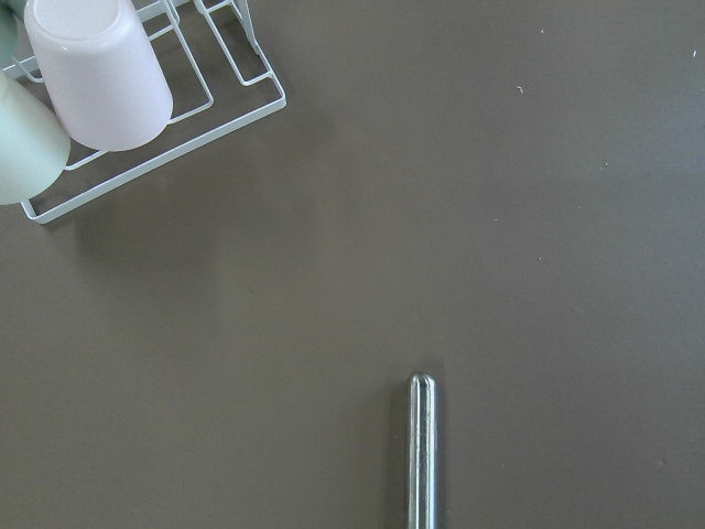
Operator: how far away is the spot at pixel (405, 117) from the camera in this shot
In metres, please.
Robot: 0.449 metres.
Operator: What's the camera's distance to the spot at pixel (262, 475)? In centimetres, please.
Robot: 39.0 centimetres.
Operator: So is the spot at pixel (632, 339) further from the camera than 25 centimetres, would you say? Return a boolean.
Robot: True
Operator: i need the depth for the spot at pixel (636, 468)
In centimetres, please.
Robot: 40.7 centimetres.
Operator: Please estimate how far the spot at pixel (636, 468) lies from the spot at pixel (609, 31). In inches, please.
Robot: 15.3 inches.
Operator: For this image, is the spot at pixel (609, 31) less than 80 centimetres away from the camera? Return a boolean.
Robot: True
